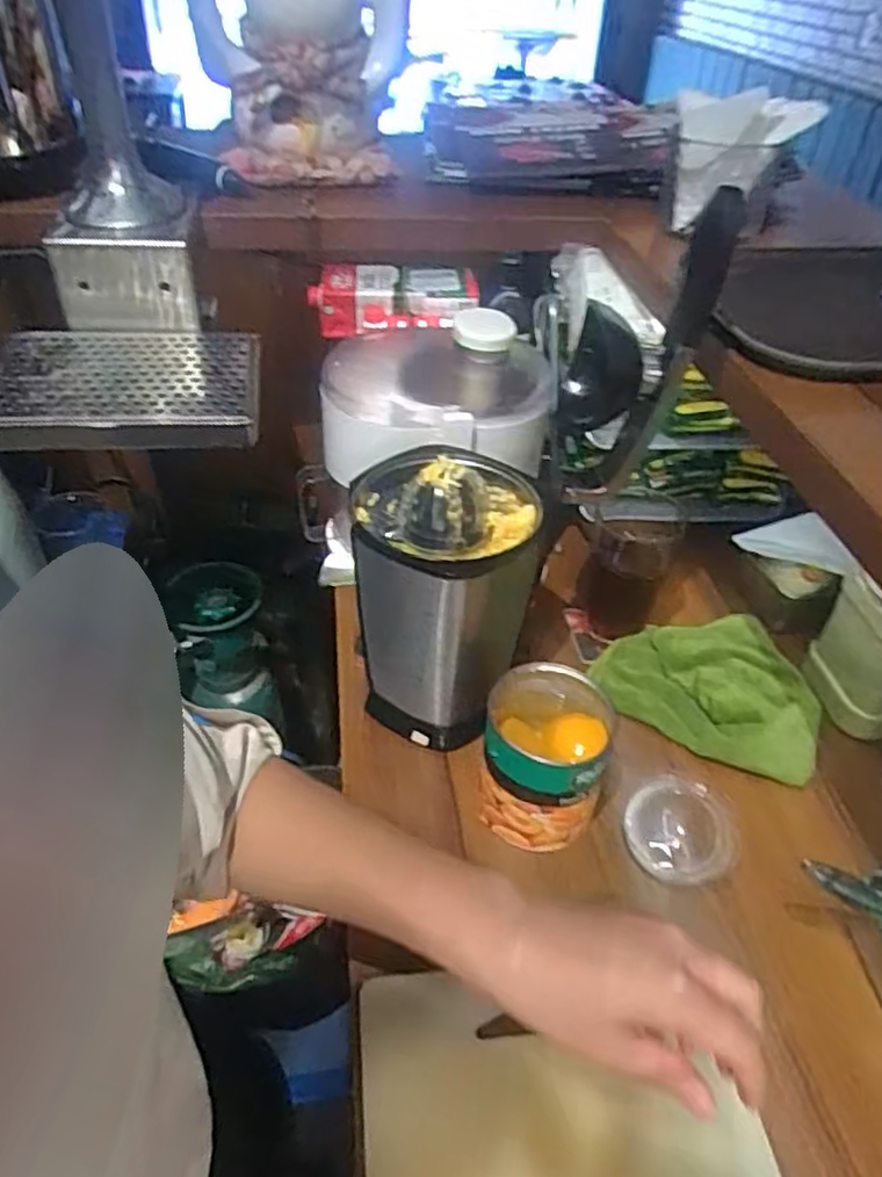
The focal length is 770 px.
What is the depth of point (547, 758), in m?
0.58
